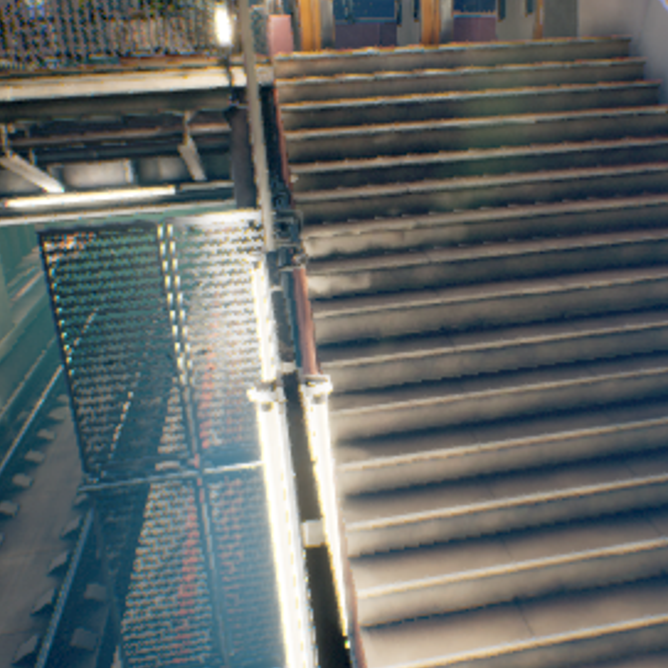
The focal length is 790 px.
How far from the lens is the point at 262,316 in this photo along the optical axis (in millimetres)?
5962

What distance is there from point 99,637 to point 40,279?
17538 mm

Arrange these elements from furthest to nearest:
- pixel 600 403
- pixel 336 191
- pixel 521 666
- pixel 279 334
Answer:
pixel 336 191, pixel 600 403, pixel 521 666, pixel 279 334

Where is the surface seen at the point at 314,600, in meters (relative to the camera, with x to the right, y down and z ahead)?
(-0.04, 0.63, 1.93)

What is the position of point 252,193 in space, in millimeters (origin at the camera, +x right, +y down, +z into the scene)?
(-895, -1643, 9198)

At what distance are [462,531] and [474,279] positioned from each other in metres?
2.23

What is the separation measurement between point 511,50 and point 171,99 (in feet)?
12.4

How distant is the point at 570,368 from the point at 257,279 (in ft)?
8.14

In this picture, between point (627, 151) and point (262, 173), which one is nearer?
point (262, 173)

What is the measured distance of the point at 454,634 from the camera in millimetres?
4817

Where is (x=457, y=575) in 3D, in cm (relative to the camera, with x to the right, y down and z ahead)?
(79, 150, 492)

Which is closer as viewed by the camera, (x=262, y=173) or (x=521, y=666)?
(x=521, y=666)

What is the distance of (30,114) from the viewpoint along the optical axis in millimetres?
8754

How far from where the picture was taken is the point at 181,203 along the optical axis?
1240 cm

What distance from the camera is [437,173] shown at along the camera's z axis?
24.0ft

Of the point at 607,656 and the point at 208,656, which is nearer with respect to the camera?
the point at 607,656

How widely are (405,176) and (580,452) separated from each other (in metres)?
3.10

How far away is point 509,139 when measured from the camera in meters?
7.65

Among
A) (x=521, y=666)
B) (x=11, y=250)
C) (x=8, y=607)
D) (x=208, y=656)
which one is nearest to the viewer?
(x=521, y=666)

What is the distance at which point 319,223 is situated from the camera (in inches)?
276

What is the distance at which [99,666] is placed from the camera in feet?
36.1

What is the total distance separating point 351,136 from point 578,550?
4354 millimetres

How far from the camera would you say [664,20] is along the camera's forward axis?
7.73m
